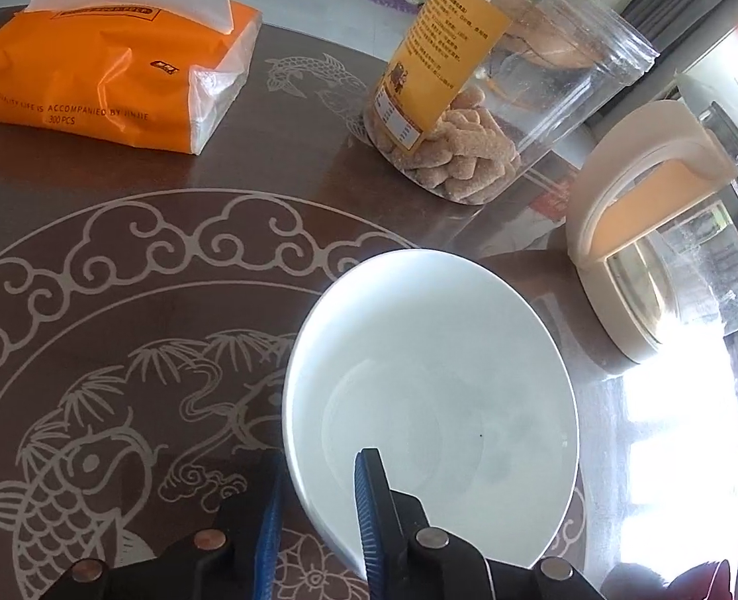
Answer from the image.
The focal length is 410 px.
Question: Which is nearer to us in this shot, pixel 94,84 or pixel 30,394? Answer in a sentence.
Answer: Pixel 30,394 is nearer.

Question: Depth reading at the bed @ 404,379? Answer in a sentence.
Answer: I'd need a view that shows the bed, and this one doesn't.

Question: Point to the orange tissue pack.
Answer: 116,78

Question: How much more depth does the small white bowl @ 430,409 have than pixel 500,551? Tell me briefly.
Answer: By about 4.8 centimetres.

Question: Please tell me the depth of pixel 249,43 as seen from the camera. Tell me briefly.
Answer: Estimated at 17.5 centimetres.

